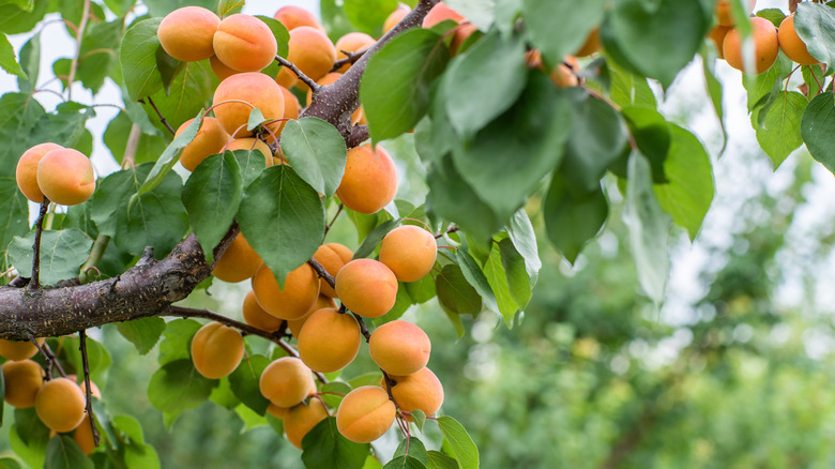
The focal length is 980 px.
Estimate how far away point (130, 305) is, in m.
0.666
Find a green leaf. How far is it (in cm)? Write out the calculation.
Pixel: (282, 220)
Endpoints: (273, 166), (283, 286)
Apparent size = √((283 − 273)² + (286 − 166)²) = 120 px
Real size ≈ 7.5 cm
Distance = focal length × real size ÷ apparent size = 980 × 7.5 ÷ 120 = 61.2 cm
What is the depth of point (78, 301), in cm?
67.4
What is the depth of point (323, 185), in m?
0.607
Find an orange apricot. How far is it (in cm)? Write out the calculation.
Pixel: (367, 180)
Endpoints: (361, 212), (377, 147)
Apparent size = √((377 − 361)² + (212 − 147)²) = 67 px
Real size ≈ 4.6 cm
Distance = focal length × real size ÷ apparent size = 980 × 4.6 ÷ 67 = 67.3 cm
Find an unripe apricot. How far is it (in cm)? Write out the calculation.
Pixel: (249, 94)
Endpoints: (214, 115), (279, 87)
Apparent size = √((279 − 214)² + (115 − 87)²) = 71 px
Real size ≈ 4.7 cm
Distance = focal length × real size ÷ apparent size = 980 × 4.7 ÷ 71 = 64.9 cm
